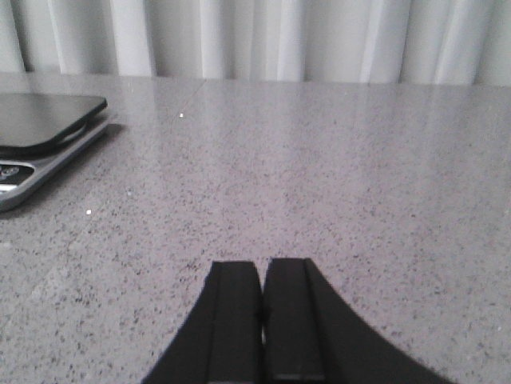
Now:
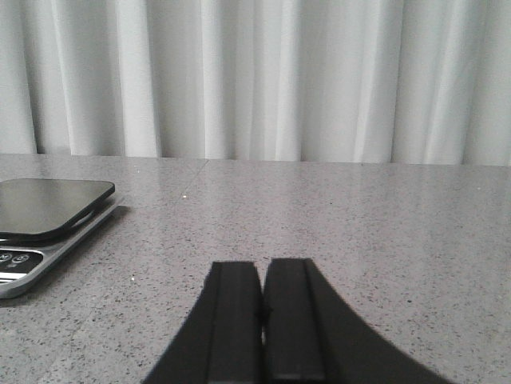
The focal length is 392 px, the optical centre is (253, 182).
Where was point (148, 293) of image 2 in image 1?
[145, 207]
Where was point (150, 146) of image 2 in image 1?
[144, 63]
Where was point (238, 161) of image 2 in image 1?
[237, 80]
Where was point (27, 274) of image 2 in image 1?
[17, 186]
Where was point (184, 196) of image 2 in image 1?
[181, 115]
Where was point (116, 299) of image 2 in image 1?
[112, 212]
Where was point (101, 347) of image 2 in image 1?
[98, 257]
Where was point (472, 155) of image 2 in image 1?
[485, 74]
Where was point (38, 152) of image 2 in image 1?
[26, 70]
